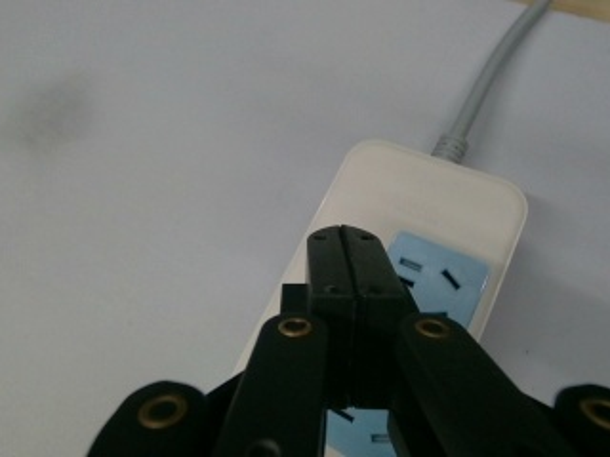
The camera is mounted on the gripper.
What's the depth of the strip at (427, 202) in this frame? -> 153 mm.
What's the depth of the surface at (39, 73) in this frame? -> 262 mm.
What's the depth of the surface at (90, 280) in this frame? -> 202 mm.
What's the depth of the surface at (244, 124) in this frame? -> 216 mm.
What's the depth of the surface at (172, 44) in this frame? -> 246 mm.
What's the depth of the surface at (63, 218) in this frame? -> 219 mm.
